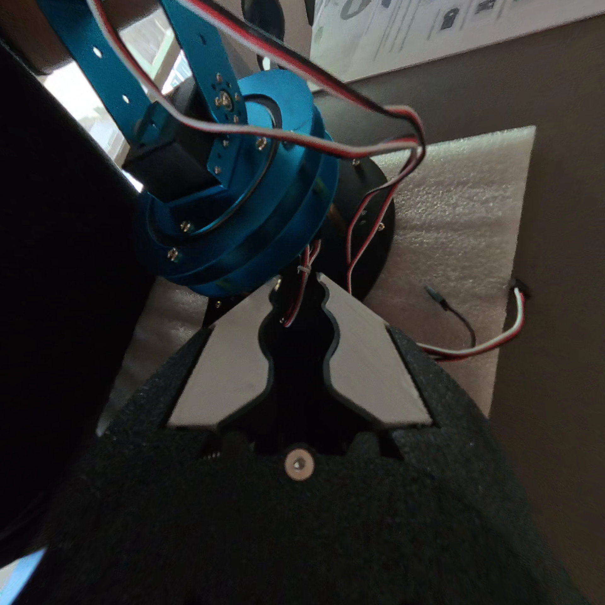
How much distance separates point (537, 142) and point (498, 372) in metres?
0.12

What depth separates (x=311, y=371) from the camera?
5.79 inches

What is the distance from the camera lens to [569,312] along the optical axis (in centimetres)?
10.6

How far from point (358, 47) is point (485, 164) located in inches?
7.01

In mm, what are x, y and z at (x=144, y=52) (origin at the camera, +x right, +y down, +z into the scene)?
(-1131, -1786, 1813)

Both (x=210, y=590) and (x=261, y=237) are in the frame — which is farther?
(x=261, y=237)

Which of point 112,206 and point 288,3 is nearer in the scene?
point 288,3

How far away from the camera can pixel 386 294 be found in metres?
0.14

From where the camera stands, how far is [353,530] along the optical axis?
0.04m

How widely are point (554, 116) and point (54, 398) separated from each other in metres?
0.42

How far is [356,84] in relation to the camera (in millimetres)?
211

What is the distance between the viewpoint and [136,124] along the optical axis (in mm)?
123

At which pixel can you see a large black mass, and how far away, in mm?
(59,262), 212 mm

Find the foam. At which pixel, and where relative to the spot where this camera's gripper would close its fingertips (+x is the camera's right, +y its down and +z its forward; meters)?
(458, 212), offset (0.085, -0.033, -0.015)

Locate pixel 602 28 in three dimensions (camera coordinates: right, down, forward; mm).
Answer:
(152, -139, 129)

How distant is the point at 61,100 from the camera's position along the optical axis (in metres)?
1.53

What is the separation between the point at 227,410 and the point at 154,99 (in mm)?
1034

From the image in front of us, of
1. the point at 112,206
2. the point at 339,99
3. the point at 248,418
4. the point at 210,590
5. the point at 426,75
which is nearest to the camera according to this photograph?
the point at 210,590

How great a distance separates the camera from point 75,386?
24.9 cm
